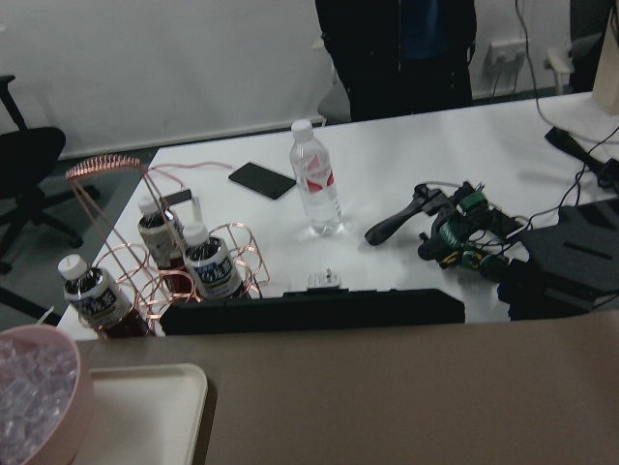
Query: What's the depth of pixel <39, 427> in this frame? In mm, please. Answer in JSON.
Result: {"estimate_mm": 529}
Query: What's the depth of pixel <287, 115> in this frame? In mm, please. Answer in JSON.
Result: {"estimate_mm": 2503}
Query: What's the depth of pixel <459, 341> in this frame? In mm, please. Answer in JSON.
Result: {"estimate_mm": 564}
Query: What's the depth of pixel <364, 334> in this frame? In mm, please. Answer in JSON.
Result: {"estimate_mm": 601}
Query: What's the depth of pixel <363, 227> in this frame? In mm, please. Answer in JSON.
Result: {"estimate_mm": 860}
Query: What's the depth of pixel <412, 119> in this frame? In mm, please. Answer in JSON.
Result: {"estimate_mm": 1178}
